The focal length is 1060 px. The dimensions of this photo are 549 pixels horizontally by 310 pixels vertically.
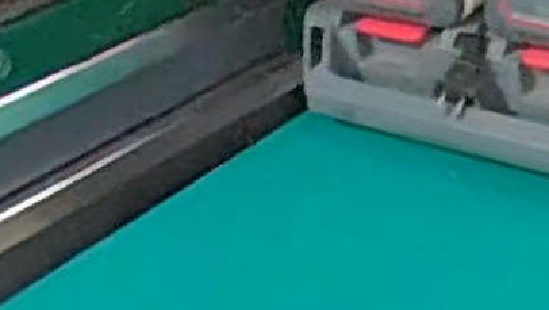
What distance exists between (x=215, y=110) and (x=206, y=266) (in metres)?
0.14

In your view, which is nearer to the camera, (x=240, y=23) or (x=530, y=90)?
(x=530, y=90)

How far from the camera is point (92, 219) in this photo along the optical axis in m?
0.77

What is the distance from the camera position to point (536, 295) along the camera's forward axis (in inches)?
32.10

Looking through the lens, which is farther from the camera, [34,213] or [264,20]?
[264,20]

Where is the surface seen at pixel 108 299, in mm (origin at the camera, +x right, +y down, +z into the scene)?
(-110, 96, 707)

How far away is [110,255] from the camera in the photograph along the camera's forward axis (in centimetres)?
70.2

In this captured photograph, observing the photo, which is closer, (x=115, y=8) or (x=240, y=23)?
(x=115, y=8)

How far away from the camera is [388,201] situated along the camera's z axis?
0.79 m

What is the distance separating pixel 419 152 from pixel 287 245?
0.400ft

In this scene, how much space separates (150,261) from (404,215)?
0.20 meters

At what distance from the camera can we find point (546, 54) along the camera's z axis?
685mm

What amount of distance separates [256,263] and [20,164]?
17.8 centimetres

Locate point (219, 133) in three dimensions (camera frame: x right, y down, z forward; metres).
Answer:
(-0.043, -0.017, 0.838)

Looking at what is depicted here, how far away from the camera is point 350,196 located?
2.551ft

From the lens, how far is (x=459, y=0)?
0.71 meters

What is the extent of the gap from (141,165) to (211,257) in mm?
98

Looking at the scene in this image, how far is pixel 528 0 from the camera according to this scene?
2.177 ft

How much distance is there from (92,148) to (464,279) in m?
0.30

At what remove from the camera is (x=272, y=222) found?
758mm

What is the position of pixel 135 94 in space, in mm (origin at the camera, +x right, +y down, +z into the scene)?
(-102, -45, 779)
